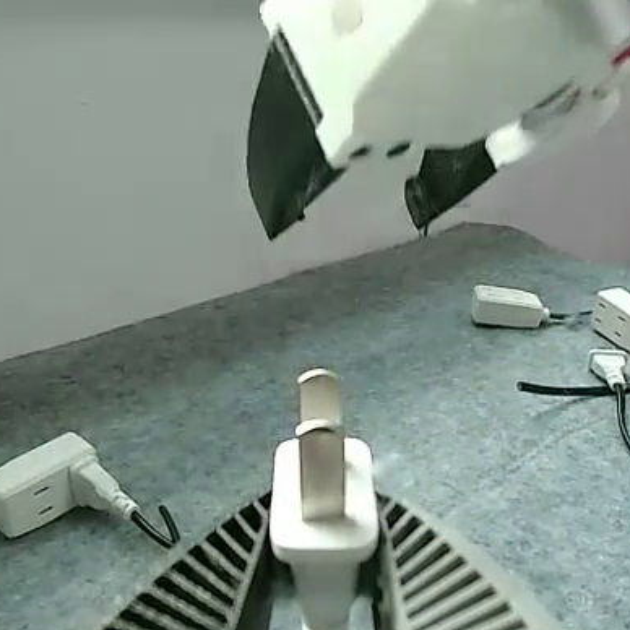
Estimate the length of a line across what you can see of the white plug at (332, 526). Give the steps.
True size ≈ 1.7 cm
Opposite edges: (270, 526), (377, 526)
Size in pixels = 377 - 270 = 107 px
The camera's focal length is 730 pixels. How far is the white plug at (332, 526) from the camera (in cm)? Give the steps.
Depth = focal length * true size / size in pixels = 730 * 1.7 / 107 = 11.6 cm
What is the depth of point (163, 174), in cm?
51.2
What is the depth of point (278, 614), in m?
0.29
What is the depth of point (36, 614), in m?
0.29
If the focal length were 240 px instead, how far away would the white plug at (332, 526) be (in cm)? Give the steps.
Depth = focal length * true size / size in pixels = 240 * 1.7 / 107 = 3.8 cm
